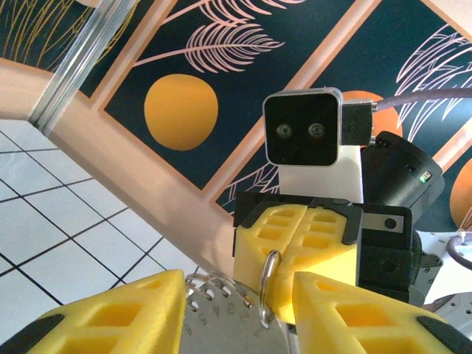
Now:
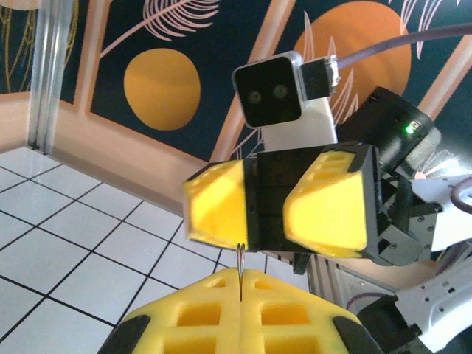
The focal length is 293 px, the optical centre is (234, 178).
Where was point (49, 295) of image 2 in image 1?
[19, 267]
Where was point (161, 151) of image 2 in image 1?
[159, 166]
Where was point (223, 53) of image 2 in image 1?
[246, 97]
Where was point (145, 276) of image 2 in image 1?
[118, 279]
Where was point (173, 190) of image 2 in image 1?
[157, 207]
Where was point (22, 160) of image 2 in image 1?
[21, 132]
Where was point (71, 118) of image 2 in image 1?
[82, 110]
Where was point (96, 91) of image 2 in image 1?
[117, 93]
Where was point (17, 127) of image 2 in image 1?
[26, 100]
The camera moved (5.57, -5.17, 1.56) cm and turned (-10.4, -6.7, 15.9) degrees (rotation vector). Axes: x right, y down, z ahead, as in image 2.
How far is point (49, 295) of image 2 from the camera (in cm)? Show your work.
Same point in image 1: (19, 267)
Lens distortion: small
Corrected for the turn = (19, 267) rotated by (10.4, 6.7, -15.9) degrees = (98, 252)
Shift in x = 98 - 49 = 49 px
Pixels from centre = 98 - 234 = -136 px
Depth = (focal length × move right - pixels from centre × move ahead) / shift = (293 × 5.57 - (-136) × 1.56) / 49 = (1632.01 - (-212.16)) / 49 = 1844.17 / 49 = 37.6 cm
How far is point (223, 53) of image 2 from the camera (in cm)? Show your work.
Same point in image 1: (246, 97)
Lens distortion: small
Corrected for the turn = (246, 97) rotated by (10.4, 6.7, -15.9) degrees = (250, 31)
Shift in x = 250 - 223 = 27 px
Pixels from centre = 250 - 234 = 16 px
Depth = (focal length × move right - pixels from centre × move ahead) / shift = (293 × 5.57 - 16 × 1.56) / 27 = (1632.01 - 24.96) / 27 = 1607.05 / 27 = 59.5 cm
